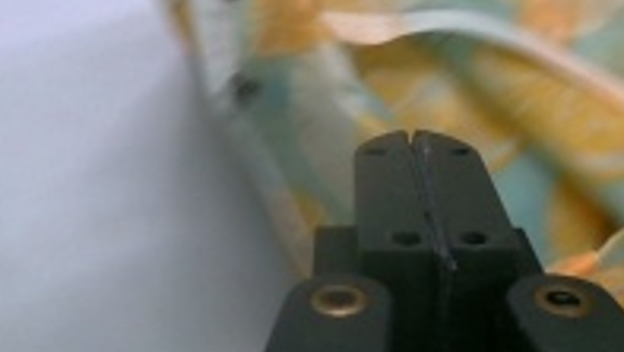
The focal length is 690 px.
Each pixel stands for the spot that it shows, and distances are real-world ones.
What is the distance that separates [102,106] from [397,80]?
135 millimetres

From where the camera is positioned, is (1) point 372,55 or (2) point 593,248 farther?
(1) point 372,55

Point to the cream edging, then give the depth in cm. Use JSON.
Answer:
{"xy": [419, 30], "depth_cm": 17.0}

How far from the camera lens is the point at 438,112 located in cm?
16.4

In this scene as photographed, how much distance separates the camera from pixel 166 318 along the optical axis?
8.06 inches

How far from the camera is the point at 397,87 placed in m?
0.167

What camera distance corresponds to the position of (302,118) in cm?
14.2

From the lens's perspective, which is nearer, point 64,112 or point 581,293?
point 581,293

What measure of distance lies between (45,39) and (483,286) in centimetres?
24.9

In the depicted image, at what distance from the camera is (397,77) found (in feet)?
0.553

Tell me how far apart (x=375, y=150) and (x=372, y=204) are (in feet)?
0.070

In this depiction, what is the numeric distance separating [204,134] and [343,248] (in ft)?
0.582

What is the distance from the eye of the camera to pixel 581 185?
14.4 centimetres

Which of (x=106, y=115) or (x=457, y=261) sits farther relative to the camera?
(x=106, y=115)

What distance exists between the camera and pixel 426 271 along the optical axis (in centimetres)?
7.9

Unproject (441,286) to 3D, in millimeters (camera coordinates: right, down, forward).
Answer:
(15, 13, 78)

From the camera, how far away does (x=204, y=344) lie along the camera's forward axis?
7.89 inches

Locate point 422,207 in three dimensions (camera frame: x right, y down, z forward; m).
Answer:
(0.014, 0.004, 0.089)
